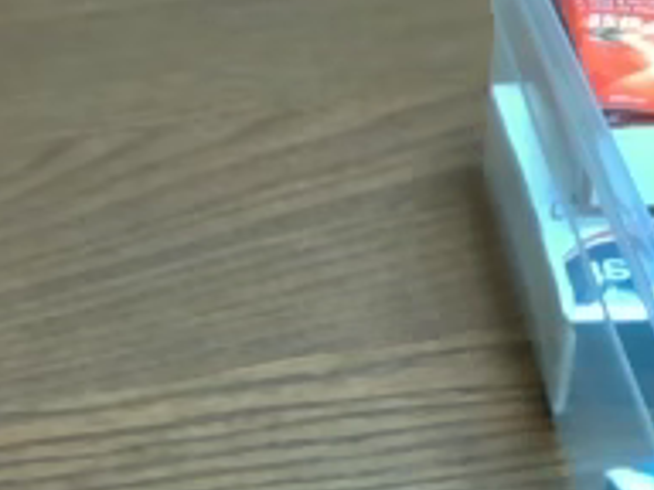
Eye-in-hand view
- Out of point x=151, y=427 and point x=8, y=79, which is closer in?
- Point x=151, y=427
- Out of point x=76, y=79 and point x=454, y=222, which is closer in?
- Point x=454, y=222
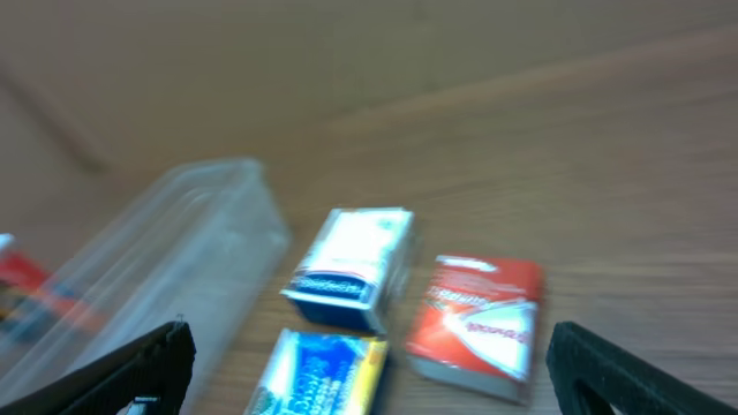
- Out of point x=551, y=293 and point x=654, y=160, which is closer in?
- Point x=551, y=293
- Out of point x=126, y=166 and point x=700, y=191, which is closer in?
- Point x=700, y=191
